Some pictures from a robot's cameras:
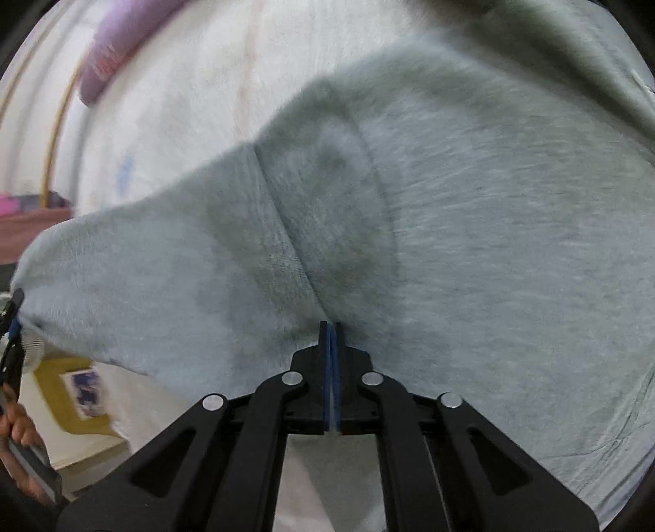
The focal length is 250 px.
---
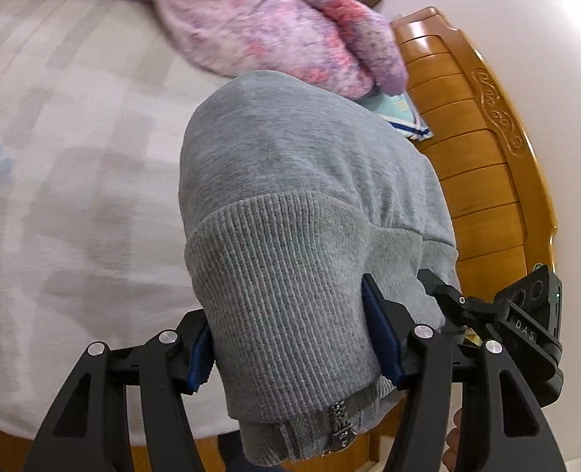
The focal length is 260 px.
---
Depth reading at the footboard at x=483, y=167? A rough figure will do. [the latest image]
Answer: around 85 cm
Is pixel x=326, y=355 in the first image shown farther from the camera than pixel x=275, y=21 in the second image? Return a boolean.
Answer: false
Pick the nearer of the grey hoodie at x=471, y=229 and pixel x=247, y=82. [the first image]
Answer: the grey hoodie at x=471, y=229
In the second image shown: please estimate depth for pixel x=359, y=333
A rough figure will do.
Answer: around 9 cm
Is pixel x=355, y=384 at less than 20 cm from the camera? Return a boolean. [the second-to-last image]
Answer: true
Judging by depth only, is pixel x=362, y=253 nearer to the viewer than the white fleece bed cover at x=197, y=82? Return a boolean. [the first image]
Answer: true
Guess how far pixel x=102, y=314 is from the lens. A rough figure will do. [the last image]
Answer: around 28 cm
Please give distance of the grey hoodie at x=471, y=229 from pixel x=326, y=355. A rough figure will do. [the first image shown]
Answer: around 10 cm
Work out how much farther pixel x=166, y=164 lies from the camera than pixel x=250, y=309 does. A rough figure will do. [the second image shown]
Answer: around 31 cm
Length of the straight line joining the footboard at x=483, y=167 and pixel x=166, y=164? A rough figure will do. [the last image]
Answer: around 115 cm
